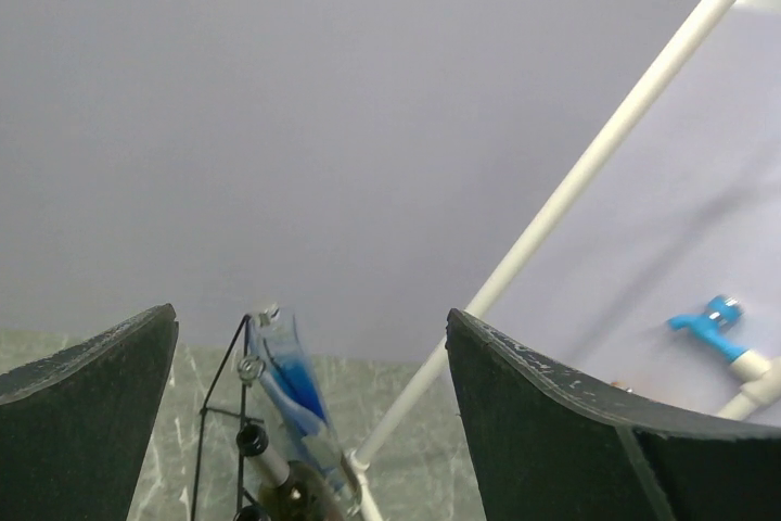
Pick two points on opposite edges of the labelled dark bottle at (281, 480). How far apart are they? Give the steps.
Actual size ~ 5.8 cm
Endpoints: (257, 496), (307, 465)
Size in pixels = sqrt((307 - 257)**2 + (496 - 465)**2) = 59 px
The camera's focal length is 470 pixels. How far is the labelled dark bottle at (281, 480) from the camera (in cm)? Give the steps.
Distance = focal length * actual size / size in pixels = 470 * 5.8 / 59 = 46.2 cm
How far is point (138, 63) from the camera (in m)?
0.567
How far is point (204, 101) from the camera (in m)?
0.618
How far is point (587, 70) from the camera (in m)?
0.793
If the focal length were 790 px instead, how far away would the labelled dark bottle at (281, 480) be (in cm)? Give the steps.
Distance = focal length * actual size / size in pixels = 790 * 5.8 / 59 = 77.7 cm
